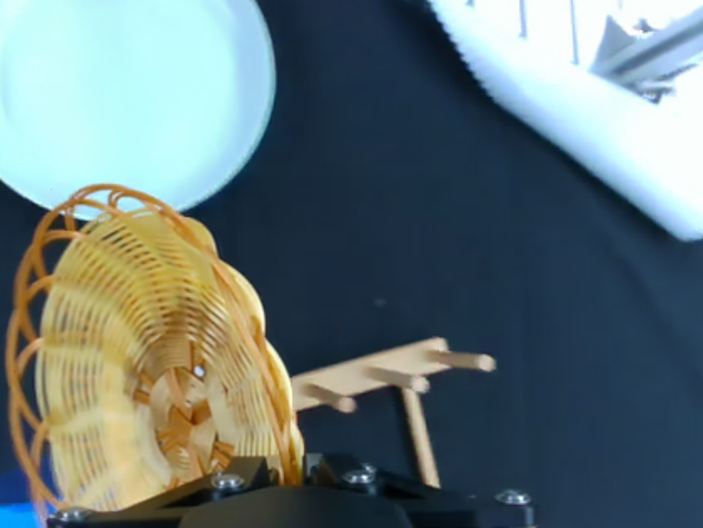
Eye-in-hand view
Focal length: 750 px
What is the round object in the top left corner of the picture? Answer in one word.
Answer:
Plate
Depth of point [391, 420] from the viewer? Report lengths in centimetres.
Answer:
52.7 centimeters
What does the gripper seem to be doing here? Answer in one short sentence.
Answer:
It seems to be holding and moving a woven basket.
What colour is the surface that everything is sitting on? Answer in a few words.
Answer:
Very dark navy or black
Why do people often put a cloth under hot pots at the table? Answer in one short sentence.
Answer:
It helps protect the table from heat damage.
